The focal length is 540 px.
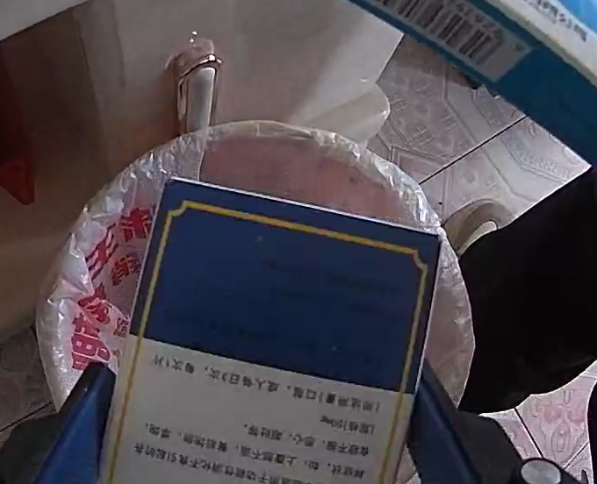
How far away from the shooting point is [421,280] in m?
0.106

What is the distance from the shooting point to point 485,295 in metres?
0.410

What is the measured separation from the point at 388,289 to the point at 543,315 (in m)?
0.302

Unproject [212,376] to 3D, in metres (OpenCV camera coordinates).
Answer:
(-0.016, 0.026, 0.100)

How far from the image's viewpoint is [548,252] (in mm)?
360

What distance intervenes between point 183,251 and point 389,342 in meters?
0.044

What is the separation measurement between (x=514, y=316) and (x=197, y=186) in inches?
13.17

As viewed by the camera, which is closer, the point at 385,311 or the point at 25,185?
the point at 385,311

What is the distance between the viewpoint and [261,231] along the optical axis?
4.17 inches

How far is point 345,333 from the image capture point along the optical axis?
0.103 meters

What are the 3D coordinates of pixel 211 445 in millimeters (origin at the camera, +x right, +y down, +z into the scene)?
(-16, 39, 98)

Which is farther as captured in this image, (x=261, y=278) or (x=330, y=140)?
(x=330, y=140)

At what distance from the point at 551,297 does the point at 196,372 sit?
1.052 feet

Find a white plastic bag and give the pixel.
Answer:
[96,290]

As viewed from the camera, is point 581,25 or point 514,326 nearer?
point 581,25

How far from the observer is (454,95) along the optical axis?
0.673 m

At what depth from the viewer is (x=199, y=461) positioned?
97 mm

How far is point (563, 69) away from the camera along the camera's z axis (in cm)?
8.9
